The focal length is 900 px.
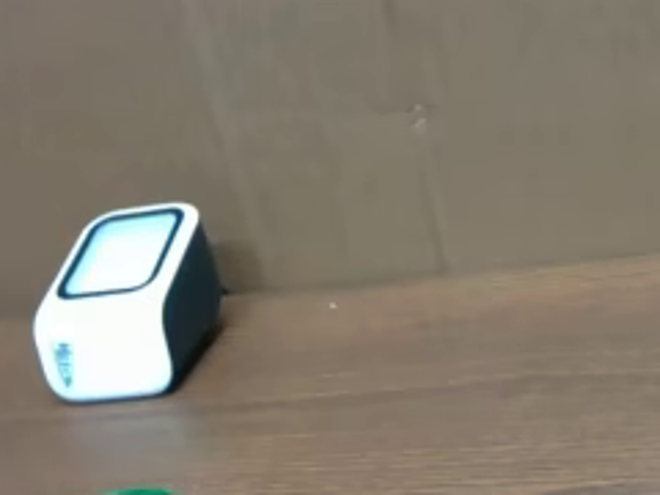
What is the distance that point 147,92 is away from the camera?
0.685 m

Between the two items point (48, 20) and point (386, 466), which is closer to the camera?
point (386, 466)

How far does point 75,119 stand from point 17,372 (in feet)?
0.629

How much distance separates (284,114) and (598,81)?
221 mm

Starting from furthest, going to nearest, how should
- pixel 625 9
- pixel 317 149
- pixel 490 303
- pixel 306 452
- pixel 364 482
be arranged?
pixel 317 149, pixel 490 303, pixel 625 9, pixel 306 452, pixel 364 482

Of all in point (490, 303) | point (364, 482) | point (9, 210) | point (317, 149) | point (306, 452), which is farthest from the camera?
point (9, 210)

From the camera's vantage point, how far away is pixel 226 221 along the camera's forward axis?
707 mm

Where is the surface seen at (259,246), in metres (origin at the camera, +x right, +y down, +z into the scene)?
(-0.050, 0.000, 0.706)

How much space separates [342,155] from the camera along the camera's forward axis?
65.2 centimetres

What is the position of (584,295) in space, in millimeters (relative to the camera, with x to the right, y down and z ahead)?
(168, 31, 569)

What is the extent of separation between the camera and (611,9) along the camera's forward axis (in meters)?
0.551

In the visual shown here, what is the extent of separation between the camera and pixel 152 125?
0.694 metres

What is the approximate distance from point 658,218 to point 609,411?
20.3 centimetres

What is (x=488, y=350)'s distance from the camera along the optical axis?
1.752 feet

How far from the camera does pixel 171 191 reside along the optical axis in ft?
2.337

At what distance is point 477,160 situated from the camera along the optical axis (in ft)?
2.035

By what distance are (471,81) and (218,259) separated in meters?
0.250

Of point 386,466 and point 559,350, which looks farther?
point 559,350

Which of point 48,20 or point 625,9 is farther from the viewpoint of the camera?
point 48,20

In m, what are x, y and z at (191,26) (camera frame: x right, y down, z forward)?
(-0.091, -0.151, 0.652)

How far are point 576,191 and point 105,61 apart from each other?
34.9 centimetres

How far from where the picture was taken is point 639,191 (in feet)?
1.933

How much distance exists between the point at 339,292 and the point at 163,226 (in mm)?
134
